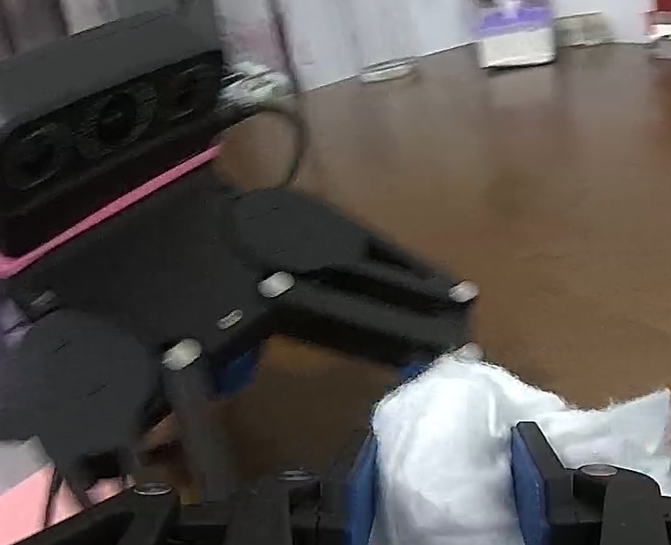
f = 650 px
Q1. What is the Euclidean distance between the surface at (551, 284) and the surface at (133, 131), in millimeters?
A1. about 199 mm

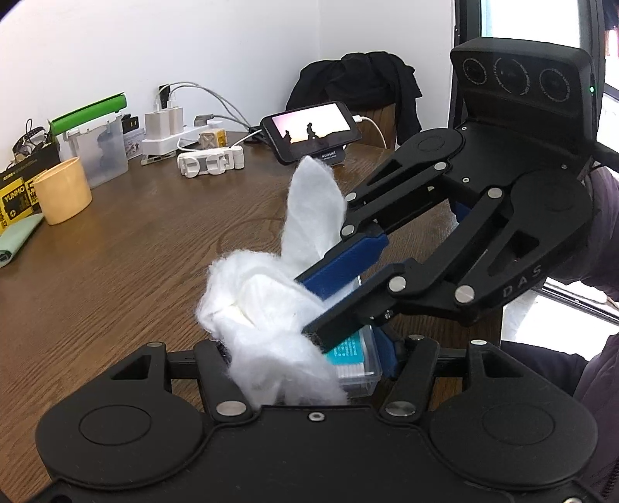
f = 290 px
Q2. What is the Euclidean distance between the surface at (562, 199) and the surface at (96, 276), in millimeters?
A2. about 323 mm

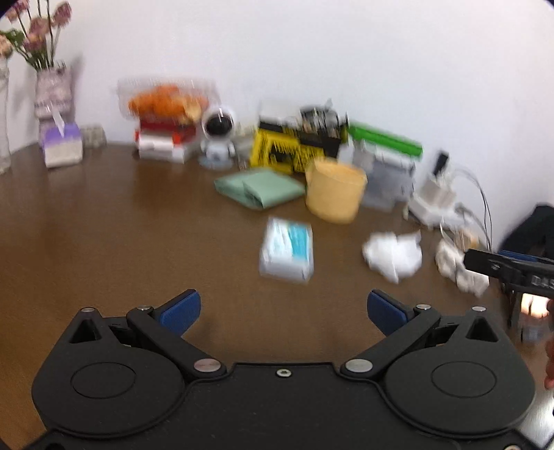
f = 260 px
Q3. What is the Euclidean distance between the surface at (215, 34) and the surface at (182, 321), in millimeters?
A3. about 628 mm

